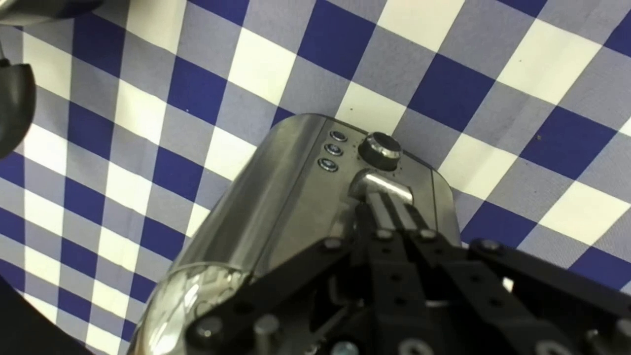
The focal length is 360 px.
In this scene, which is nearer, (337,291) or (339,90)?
(337,291)

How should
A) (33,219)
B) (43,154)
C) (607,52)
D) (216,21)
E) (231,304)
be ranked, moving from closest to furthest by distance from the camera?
(231,304) → (607,52) → (216,21) → (43,154) → (33,219)

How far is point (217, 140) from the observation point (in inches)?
11.76

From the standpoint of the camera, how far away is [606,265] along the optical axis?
273 millimetres

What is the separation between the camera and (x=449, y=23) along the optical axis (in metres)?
0.227

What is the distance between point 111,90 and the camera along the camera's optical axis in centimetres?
30.0

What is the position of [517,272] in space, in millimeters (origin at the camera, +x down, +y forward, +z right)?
(28, 109, 61)

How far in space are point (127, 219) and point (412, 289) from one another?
0.339 meters

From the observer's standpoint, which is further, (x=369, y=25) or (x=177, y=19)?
(x=177, y=19)

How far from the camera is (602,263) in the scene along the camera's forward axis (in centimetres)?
27.3

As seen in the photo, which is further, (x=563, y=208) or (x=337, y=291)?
(x=563, y=208)

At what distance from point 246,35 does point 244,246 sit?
172mm

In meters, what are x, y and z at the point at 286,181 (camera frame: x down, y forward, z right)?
(0.002, 0.181, -0.015)

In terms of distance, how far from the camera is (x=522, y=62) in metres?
0.228

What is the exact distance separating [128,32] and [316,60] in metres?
0.147

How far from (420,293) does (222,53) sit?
233 millimetres

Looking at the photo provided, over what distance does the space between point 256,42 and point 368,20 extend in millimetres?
80

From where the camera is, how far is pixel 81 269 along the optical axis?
0.406 meters

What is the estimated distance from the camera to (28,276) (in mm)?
429

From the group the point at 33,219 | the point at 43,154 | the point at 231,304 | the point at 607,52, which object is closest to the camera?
the point at 231,304

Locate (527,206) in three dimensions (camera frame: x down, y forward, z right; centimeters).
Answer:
(2.1, 26.6, 15.6)

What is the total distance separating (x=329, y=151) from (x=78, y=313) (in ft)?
1.370

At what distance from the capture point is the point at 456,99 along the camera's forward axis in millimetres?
245
